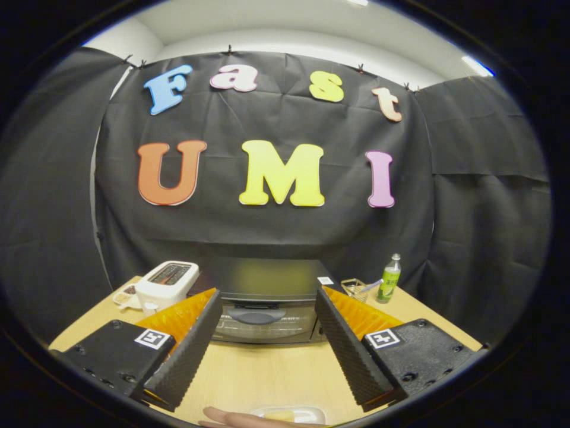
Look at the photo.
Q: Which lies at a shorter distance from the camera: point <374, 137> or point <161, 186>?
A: Point <161, 186> is nearer the lens.
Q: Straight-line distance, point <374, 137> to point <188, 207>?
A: Just about 90.6 centimetres.
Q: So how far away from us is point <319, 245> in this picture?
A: 73.1 centimetres from the camera.
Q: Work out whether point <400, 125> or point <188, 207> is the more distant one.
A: Point <400, 125> lies farther out.
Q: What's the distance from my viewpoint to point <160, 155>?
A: Estimated at 64.2 centimetres.
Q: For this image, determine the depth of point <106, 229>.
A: Roughly 58.3 centimetres.
